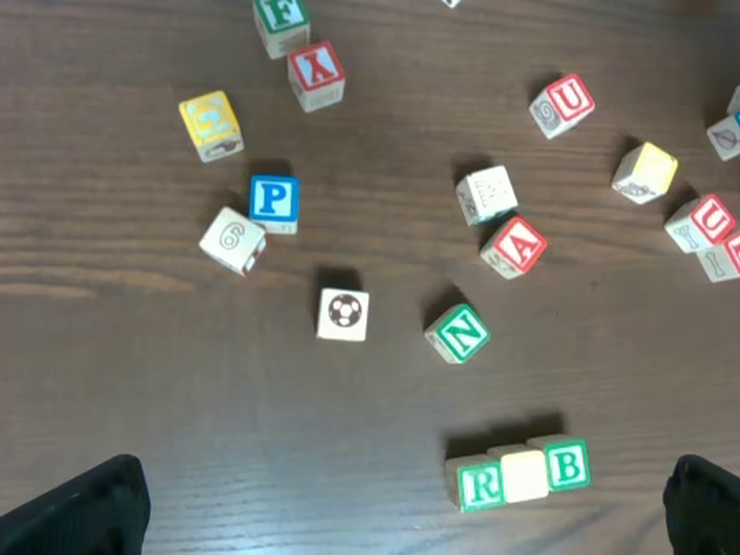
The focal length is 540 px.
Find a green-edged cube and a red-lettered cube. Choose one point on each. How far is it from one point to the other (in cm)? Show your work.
Green-edged cube: at (565, 448), depth ≈ 35.6 cm
Red-lettered cube: at (316, 73), depth ≈ 35.6 cm
Gap across the image ≈ 29.9 cm
Depth gap = 35.6 - 35.6 = 0.0 cm
Distance = √(gap across the image² + depth gap²) = √(29.9² + 0.0²) = 29.9 cm
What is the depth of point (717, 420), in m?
0.413
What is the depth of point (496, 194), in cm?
36.9
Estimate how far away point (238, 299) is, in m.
0.358
